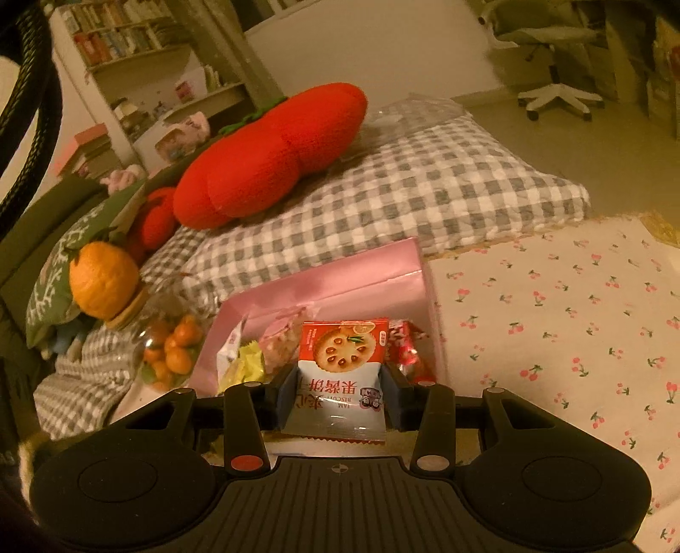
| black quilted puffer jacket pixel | can't see any black quilted puffer jacket |
